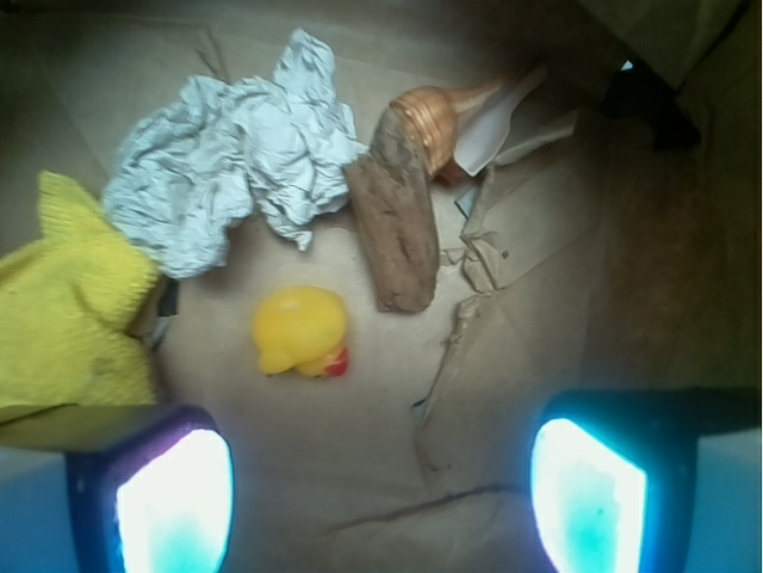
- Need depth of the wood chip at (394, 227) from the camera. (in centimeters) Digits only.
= 11.2
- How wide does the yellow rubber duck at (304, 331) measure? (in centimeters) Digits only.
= 3.1
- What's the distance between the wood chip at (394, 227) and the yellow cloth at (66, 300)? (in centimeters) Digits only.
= 9.1
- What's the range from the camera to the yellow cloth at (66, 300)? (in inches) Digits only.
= 4.0
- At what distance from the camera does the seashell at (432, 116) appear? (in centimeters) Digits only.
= 11.4
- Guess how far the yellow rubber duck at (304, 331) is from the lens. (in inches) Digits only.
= 4.8
